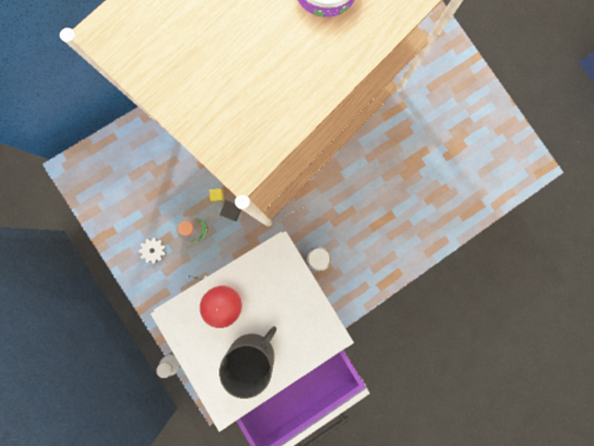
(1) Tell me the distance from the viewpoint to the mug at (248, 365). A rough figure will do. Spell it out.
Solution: nine hundred sixty-nine millimetres
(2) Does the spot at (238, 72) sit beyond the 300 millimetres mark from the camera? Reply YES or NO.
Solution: YES
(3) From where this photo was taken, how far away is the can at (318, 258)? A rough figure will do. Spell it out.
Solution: one thousand eighty millimetres
